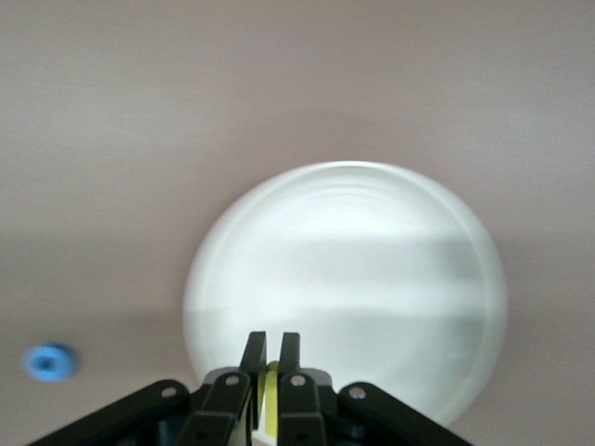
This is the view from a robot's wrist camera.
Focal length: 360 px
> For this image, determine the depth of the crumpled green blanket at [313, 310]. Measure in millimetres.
I can't see the crumpled green blanket here.
> What's the camera depth reading for the surface at [286, 408]? Measure in millimetres.
103 millimetres.
> For this image, determine the depth of the plate at [372, 250]. Measure in millimetres.
246 millimetres.
